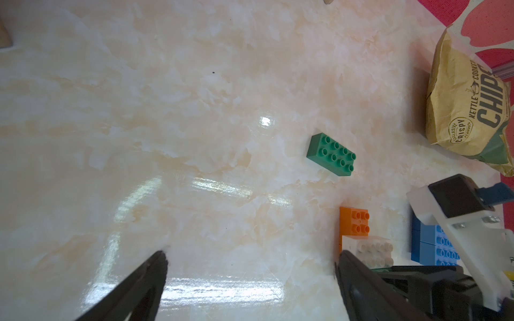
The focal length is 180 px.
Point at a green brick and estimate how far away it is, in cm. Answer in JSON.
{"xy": [327, 153], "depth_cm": 23.0}
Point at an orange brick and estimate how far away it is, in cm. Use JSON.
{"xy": [354, 217], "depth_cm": 24.0}
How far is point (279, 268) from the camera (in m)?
0.210
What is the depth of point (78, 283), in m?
0.142
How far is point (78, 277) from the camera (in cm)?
14.3
